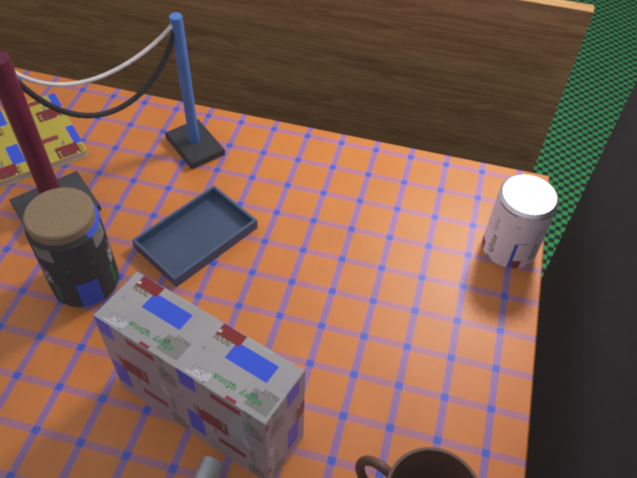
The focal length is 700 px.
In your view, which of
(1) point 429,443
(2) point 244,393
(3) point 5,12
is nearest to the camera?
(2) point 244,393

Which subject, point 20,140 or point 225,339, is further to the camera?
point 20,140

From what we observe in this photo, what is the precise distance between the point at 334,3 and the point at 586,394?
0.717 metres

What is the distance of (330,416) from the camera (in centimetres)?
79.1

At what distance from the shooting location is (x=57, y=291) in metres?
0.847

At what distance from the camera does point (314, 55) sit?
4.040 feet

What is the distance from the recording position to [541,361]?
3.558 feet

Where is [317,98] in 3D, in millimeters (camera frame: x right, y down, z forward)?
(-2, -264, 1304)

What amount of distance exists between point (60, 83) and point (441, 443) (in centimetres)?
61.6

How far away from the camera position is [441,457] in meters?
0.662

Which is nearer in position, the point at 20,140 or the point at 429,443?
the point at 429,443

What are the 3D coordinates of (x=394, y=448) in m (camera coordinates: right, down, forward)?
(0.084, 0.232, 0.770)

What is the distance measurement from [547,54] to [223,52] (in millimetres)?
567

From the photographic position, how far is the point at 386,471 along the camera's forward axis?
0.655 m

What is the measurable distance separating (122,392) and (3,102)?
36.3 centimetres

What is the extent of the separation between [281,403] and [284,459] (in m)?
0.140

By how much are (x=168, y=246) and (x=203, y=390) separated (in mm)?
324

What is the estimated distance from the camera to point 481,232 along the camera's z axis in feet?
3.173

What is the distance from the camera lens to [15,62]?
1444 mm

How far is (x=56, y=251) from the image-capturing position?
30.59 inches

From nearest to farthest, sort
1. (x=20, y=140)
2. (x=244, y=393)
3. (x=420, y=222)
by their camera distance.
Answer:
(x=244, y=393)
(x=20, y=140)
(x=420, y=222)

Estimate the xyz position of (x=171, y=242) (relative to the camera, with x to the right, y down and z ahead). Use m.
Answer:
(-0.198, 0.004, 0.937)

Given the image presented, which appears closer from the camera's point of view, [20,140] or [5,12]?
[20,140]
